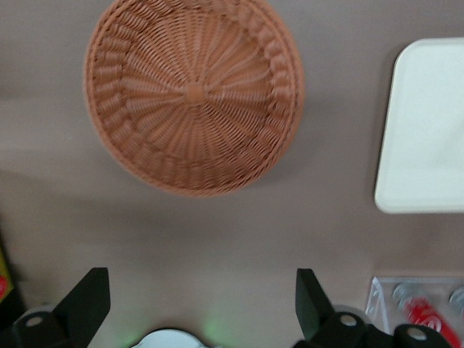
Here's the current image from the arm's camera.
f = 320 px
[request] For this frame, decide whether the end effector is aligned with the basket @ column 193, row 85 to within 5 cm.
[reply] No.
[request] How much more must the gripper move forward for its fingers to be level with the basket @ column 193, row 85?
[reply] Around 31.9 cm.
